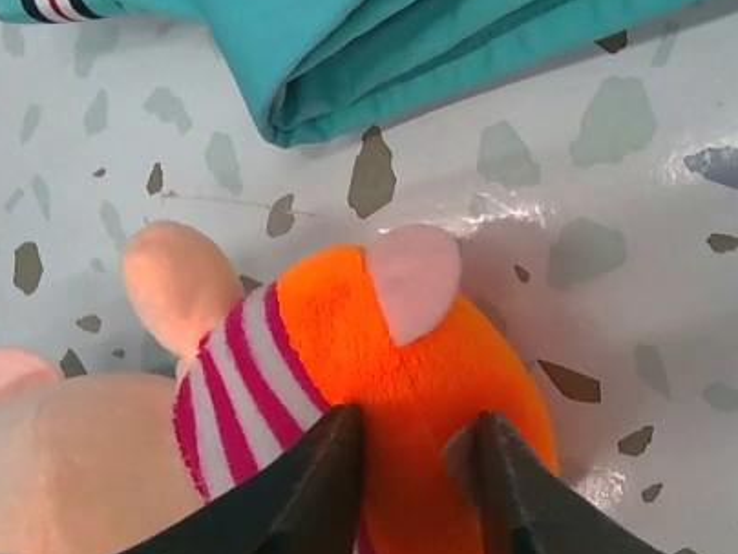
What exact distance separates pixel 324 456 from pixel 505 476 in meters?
0.029

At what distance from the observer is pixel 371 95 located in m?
0.186

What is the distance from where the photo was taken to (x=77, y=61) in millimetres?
248

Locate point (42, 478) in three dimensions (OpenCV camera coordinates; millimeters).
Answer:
(-71, 44, 163)

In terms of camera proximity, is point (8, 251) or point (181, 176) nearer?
point (181, 176)

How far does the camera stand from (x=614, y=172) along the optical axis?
17.1 centimetres

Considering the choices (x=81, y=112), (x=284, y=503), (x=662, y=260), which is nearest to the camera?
(x=284, y=503)

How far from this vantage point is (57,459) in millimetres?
166

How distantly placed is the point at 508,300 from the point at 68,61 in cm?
16.8

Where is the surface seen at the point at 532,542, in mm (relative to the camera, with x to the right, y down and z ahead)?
(18, 30, 78)

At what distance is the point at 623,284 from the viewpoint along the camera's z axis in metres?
0.172

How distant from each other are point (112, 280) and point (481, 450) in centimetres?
16.7

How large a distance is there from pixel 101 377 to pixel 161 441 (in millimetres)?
25

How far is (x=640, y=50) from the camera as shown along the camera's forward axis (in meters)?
0.166

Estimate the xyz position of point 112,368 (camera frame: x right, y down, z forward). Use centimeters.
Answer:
(-8.7, 3.2, 25.5)

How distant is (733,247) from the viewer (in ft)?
0.524

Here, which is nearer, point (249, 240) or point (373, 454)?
point (373, 454)

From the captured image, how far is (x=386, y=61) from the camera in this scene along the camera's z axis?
0.175 m

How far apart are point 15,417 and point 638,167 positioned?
16.0cm

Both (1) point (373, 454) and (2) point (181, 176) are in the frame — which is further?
(2) point (181, 176)

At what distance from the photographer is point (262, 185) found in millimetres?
219

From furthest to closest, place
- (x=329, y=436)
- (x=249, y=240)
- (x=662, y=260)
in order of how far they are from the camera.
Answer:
(x=249, y=240), (x=662, y=260), (x=329, y=436)

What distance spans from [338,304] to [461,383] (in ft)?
0.102
